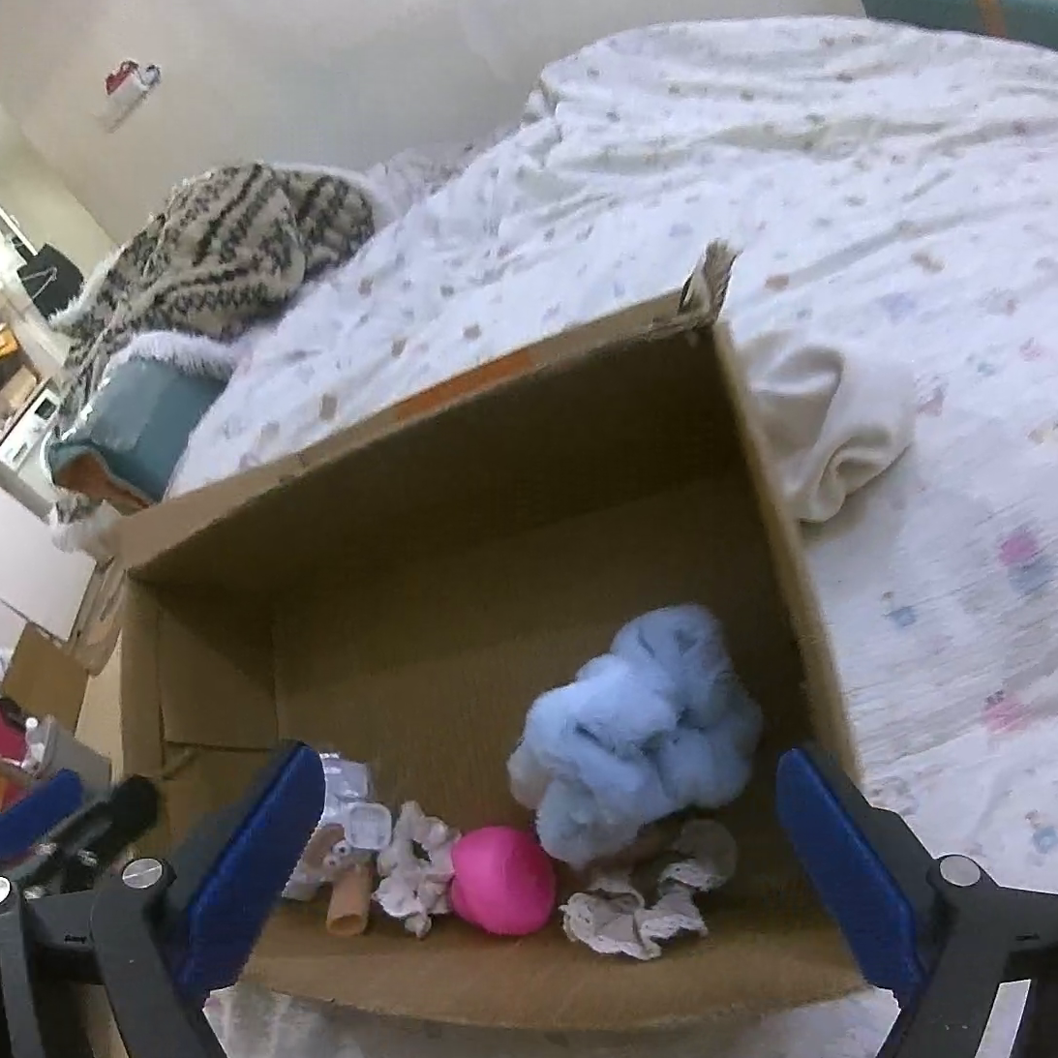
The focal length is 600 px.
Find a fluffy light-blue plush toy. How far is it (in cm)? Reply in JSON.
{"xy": [653, 733], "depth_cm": 16.6}
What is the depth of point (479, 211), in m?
0.78
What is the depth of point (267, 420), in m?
0.52
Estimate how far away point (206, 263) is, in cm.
63.8
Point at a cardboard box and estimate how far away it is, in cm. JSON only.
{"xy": [378, 597], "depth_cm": 29.9}
